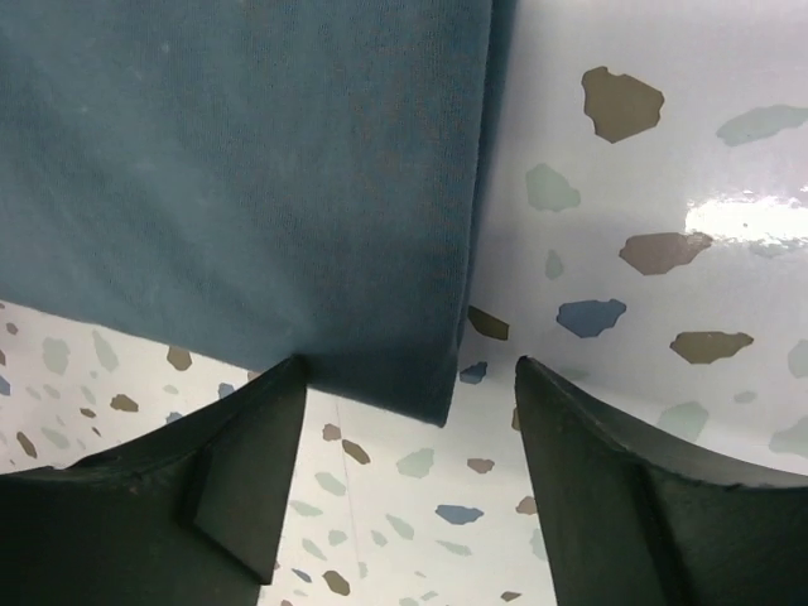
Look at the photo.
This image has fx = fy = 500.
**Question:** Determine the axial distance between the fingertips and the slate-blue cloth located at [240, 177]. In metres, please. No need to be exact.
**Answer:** 0.04

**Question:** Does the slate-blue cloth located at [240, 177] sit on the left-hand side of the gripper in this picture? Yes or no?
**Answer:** Yes

